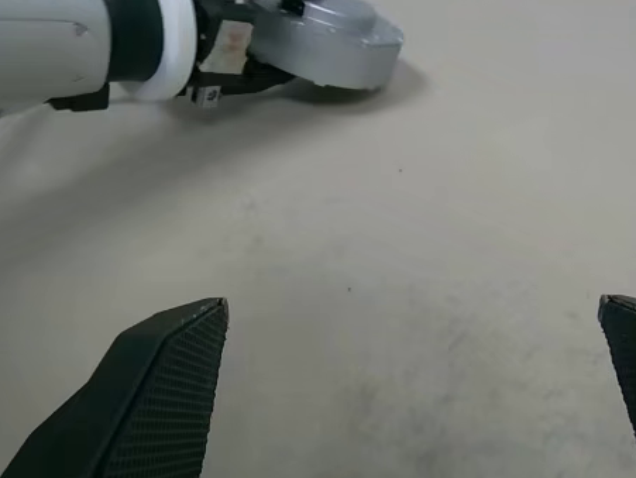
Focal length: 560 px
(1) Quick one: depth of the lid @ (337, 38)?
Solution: 10.9 inches
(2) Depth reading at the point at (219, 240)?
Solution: 9.1 inches
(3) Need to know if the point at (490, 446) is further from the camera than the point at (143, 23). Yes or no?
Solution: no
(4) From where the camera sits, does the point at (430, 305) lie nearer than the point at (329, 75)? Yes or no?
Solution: yes
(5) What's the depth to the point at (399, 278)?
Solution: 8.2 inches
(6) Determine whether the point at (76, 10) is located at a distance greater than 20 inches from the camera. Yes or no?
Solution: no
